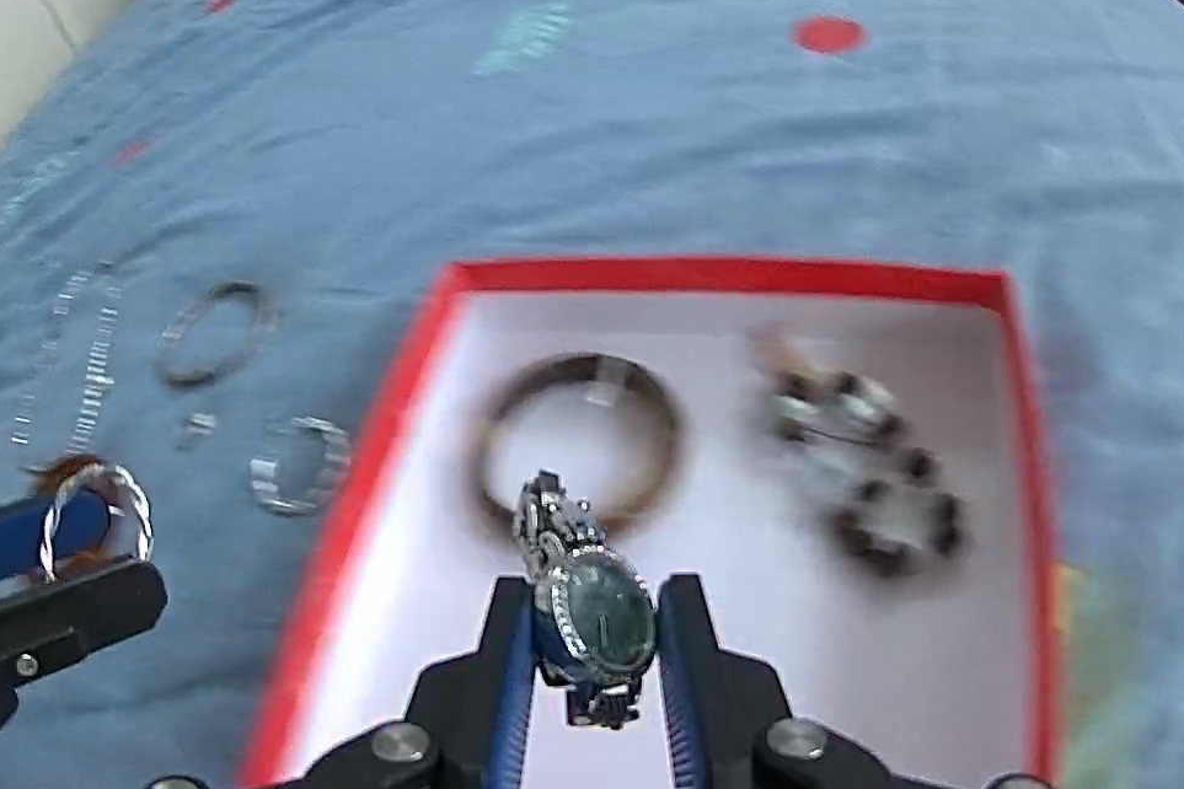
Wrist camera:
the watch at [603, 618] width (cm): 1.8
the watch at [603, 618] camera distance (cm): 11.4
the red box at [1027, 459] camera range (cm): 19.0
